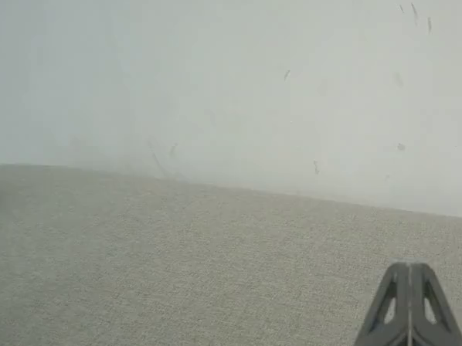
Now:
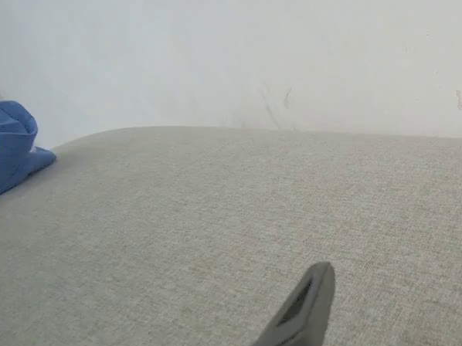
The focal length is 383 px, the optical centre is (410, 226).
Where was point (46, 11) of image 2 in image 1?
out of view
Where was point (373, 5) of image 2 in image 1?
[242, 91]
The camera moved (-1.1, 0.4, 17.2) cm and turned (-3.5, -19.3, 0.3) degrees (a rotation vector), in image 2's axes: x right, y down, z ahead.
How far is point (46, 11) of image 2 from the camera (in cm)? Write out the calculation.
Same point in image 1: out of view, so can't triangulate
Estimated depth ~ 58.3 cm
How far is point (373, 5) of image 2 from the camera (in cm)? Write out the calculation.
Same point in image 1: (242, 91)
Lens distortion: small
With the camera's turn undone = (242, 91) rotated by (3.5, 19.3, -0.3) degrees = (378, 77)
Parallax in y = 77 - 5 = 72 px
Pixels from centre = 77 - 226 = -149 px
Depth = (focal length * move down - pixels from centre * move ahead) / parallax = (383 * 0.4 - (-149) * 17.2) / 72 = (153.2 - (-2562.8)) / 72 = 2716 / 72 = 37.7 cm
